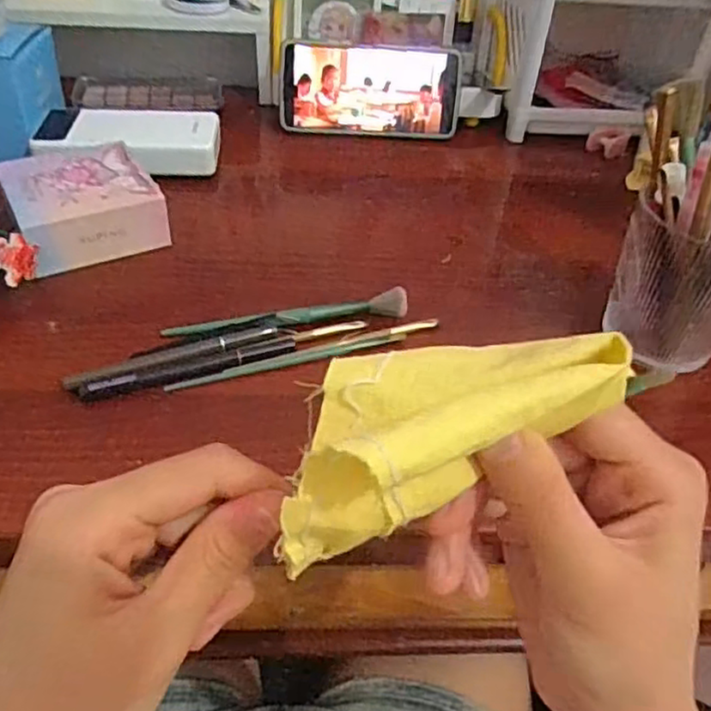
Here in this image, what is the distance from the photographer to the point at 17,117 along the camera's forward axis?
1.711 ft

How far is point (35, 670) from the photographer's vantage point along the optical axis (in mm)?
176

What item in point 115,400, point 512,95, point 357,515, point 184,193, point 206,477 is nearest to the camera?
point 357,515

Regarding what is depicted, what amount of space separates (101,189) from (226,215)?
0.366 ft

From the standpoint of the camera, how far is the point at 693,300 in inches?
15.33

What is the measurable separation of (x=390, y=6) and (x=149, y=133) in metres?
0.313

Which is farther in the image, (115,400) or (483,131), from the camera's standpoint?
(483,131)

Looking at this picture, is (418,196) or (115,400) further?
(418,196)

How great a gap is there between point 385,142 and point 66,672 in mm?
576

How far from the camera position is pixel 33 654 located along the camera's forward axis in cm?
17.7

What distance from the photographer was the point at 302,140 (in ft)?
2.082

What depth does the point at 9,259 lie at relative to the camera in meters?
0.415

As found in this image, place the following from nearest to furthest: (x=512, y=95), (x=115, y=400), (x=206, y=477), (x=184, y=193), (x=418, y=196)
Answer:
(x=206, y=477), (x=115, y=400), (x=184, y=193), (x=512, y=95), (x=418, y=196)

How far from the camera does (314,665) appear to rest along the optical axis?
586mm

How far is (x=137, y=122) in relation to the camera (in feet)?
1.762

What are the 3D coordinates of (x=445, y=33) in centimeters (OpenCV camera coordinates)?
(9.4, -33.8, 69.6)

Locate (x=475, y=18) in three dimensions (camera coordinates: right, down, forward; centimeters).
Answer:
(12.4, -34.9, 68.7)

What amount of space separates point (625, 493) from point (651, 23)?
28.17 inches

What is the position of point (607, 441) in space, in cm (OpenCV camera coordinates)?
(7.3, 2.5, 19.2)

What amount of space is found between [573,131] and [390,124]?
0.589 ft

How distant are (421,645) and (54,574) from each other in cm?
36.4

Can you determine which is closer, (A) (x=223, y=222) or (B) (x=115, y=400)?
(B) (x=115, y=400)

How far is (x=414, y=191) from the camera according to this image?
69.3cm
